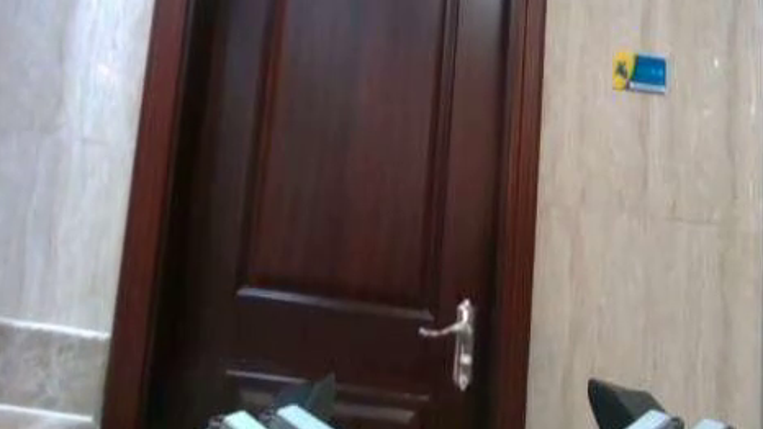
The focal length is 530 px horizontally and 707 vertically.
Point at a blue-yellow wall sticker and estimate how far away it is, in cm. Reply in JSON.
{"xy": [637, 71], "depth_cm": 114.3}
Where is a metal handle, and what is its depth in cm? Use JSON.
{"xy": [464, 328], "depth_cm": 113.1}
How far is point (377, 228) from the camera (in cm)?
115.8
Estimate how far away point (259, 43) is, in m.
1.18
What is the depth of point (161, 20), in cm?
104.7
